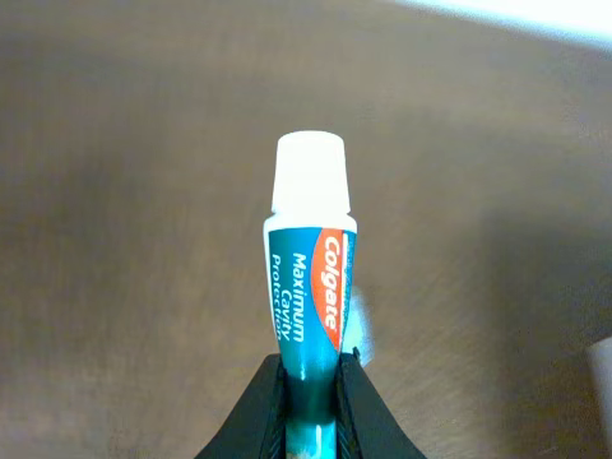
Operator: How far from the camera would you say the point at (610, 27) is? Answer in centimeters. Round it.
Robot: 38 cm
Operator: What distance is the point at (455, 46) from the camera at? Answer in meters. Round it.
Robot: 0.35 m
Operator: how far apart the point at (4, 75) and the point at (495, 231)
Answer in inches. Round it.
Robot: 13 in
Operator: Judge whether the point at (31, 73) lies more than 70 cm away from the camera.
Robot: no
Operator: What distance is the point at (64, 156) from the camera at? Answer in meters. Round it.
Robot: 0.24 m
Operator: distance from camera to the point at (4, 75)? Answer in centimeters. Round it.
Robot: 26 cm
